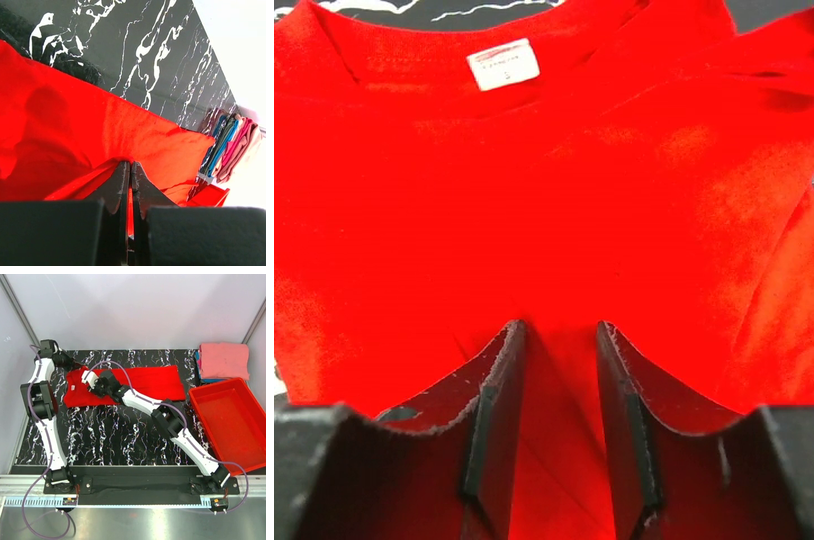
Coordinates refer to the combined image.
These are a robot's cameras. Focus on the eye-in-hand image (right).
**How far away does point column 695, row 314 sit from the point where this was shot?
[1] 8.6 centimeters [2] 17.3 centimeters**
2

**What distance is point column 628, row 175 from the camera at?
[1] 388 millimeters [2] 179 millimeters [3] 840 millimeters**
2

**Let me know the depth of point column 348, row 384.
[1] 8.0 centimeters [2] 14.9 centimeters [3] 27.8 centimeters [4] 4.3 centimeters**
2

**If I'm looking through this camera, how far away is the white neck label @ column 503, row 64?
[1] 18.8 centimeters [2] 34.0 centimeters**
1

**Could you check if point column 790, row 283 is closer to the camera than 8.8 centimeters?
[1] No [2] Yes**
1

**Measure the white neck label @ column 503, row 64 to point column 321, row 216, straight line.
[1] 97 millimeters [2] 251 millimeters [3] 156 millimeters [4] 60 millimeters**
1

